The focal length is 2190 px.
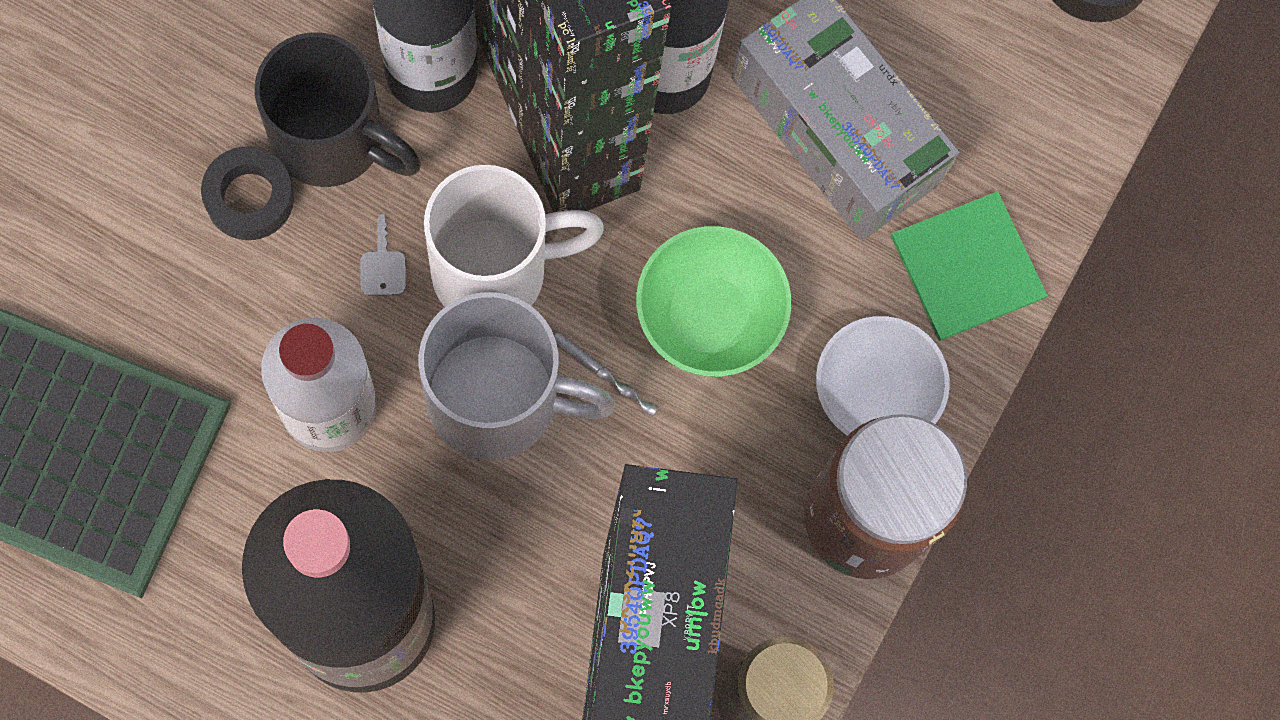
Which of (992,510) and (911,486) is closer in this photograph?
(911,486)

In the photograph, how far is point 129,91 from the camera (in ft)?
4.593

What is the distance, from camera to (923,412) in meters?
1.366

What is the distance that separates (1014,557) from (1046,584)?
38mm

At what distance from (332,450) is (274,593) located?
0.282 metres

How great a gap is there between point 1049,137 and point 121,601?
0.656 m

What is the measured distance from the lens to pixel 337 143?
1.320 meters

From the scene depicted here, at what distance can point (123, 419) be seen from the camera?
1.333 metres

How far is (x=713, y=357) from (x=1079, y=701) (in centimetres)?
79.2

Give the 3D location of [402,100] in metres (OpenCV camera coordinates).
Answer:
(-0.152, -0.166, 1.402)

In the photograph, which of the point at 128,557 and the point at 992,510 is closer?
the point at 128,557

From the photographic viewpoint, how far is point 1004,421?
2.063 meters

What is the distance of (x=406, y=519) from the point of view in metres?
1.345

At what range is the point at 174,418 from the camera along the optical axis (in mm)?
1335

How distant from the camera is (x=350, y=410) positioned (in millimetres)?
1273

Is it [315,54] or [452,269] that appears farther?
[315,54]

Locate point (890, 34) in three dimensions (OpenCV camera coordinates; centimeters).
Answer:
(16.4, -21.3, 143.6)

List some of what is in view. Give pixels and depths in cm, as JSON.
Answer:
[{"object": "bottle", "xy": [340, 584], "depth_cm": 105.4}, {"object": "key", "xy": [383, 267], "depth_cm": 137.8}]
